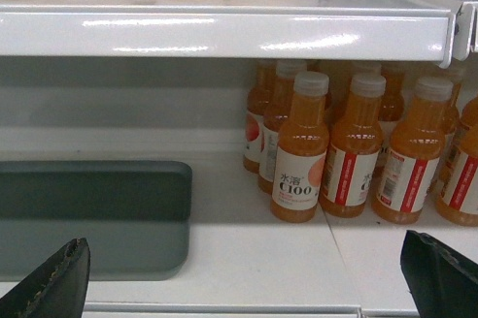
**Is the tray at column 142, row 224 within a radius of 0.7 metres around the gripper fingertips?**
yes

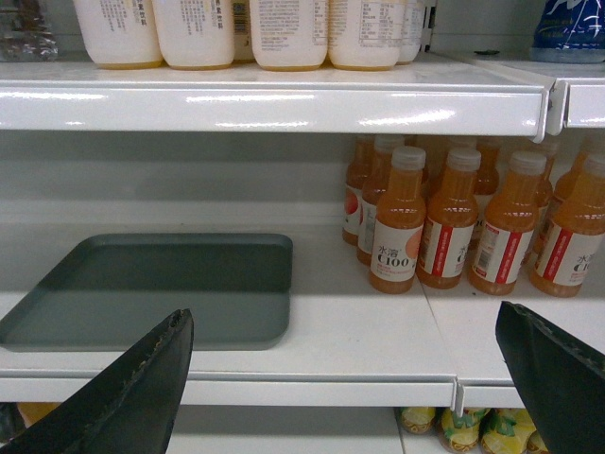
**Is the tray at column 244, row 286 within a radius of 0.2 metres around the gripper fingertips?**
no

